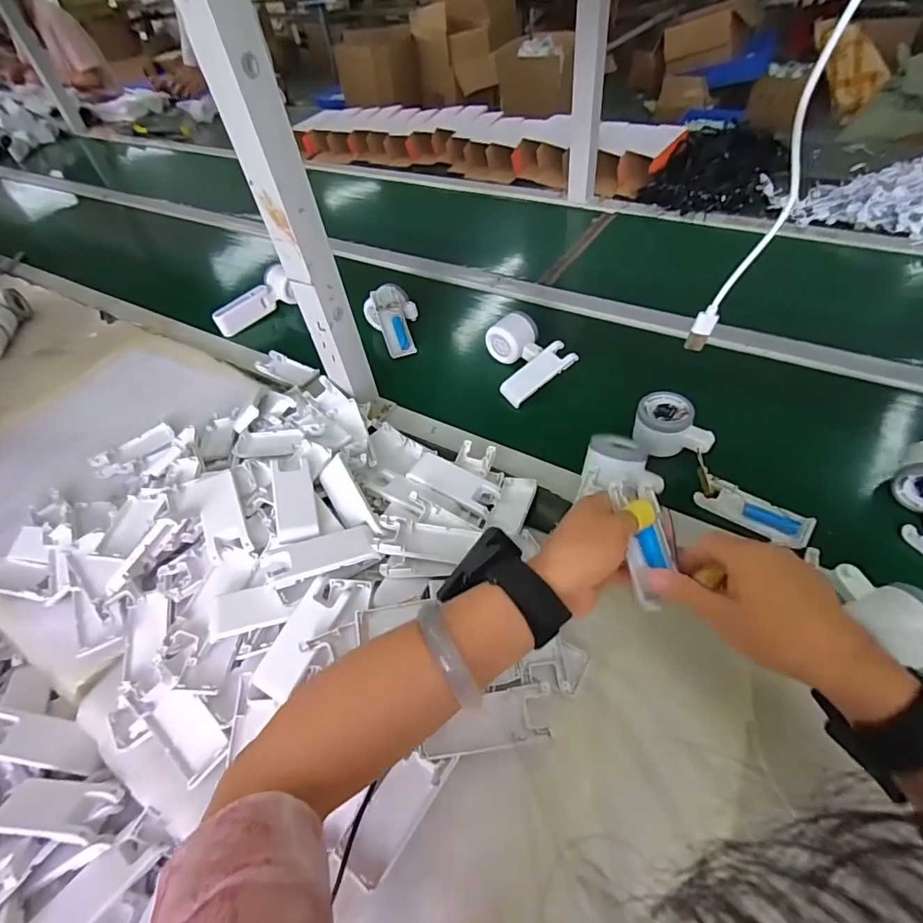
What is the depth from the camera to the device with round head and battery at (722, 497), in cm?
52.0
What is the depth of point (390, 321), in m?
0.730
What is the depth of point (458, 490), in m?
0.531
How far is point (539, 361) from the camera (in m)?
0.648
